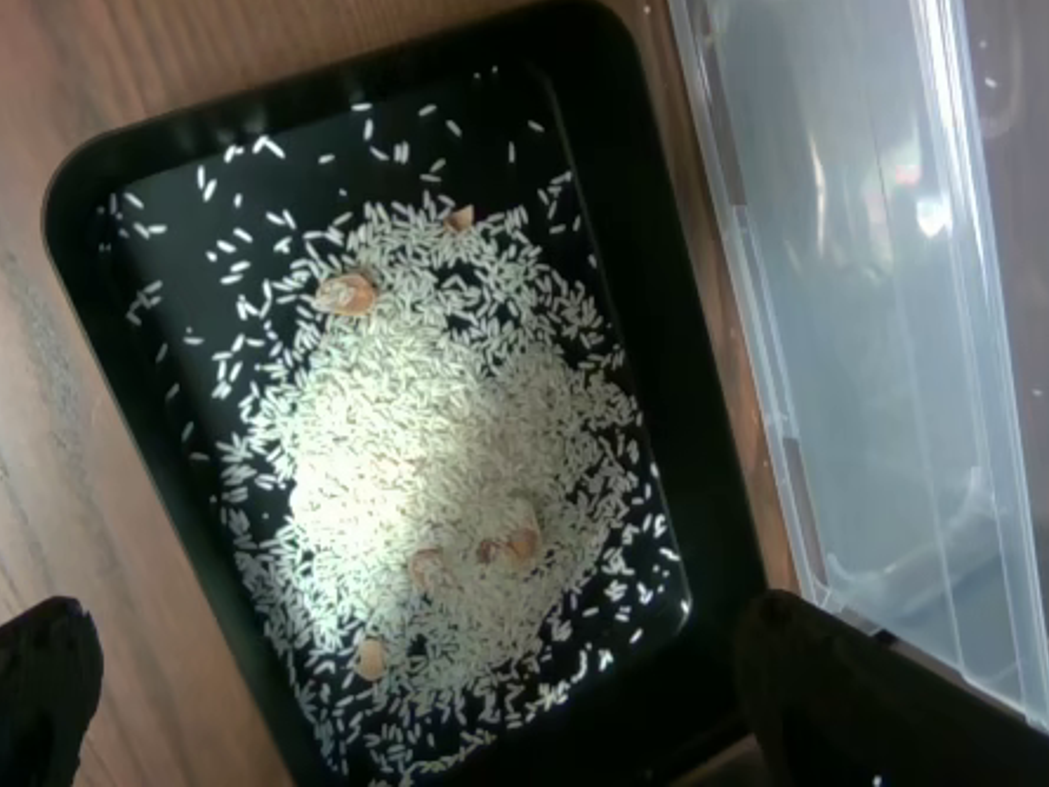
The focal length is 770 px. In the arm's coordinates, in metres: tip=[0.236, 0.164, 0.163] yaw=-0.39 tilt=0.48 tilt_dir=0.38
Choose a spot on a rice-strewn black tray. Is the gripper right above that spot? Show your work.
Rice-strewn black tray: at (529, 78)
Going straight down, the gripper lands at: (228, 397)
Error right in the picture ≈ 0.108 m
Error up in the picture ≈ 0.113 m
Picture right, in the arm's axes = (cos(yaw), sin(yaw)) = (cos(-0.39), sin(-0.39)) = (0.925, -0.380)
Picture up, in the arm's axes = (-sin(yaw), cos(yaw)) = (0.380, 0.925)
Move = error right * picture right + error up * picture up = 0.108 * (0.925, -0.380) + 0.113 * (0.380, 0.925) = (0.143, 0.063) m
Goal = tip + move = (0.236, 0.164) + (0.143, 0.063) = (0.379, 0.227) m
Length of the move = sqrt(0.143^2 + 0.063^2) = 0.156 m
Lined up (within 0.02 m)? 0.156 >= 0.02, so no
